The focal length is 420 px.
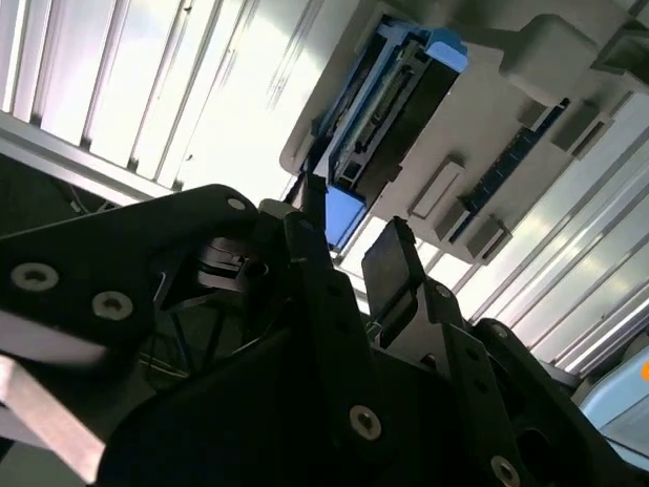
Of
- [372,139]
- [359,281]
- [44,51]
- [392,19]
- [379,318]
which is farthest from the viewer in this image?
[359,281]

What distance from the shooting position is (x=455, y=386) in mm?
83

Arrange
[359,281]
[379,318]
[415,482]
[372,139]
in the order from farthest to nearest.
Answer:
1. [359,281]
2. [372,139]
3. [379,318]
4. [415,482]

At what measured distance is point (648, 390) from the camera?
431 millimetres

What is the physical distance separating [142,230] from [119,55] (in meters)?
0.287

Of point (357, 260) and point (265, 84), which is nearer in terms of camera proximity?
point (265, 84)

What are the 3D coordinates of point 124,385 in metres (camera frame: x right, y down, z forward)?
(-0.032, 0.023, 0.065)

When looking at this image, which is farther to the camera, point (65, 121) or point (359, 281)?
point (359, 281)

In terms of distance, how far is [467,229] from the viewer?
1.208 feet

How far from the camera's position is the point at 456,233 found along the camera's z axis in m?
0.347

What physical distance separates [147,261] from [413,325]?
0.070m

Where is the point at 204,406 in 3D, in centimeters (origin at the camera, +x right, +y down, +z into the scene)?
(-1.8, 2.5, 6.3)

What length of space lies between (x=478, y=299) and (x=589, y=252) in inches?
4.38

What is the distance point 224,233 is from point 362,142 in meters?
0.101

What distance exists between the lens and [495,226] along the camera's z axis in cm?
35.4

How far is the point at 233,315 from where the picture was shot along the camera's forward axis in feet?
4.613

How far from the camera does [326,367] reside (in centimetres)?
7.0

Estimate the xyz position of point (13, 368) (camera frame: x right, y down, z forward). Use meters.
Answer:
(-0.046, 0.019, 0.061)

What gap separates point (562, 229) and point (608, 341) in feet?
0.542

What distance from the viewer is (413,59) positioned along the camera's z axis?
165 millimetres

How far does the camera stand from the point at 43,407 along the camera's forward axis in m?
0.060

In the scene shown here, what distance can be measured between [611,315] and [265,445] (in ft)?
1.585

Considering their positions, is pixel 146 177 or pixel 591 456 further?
pixel 146 177
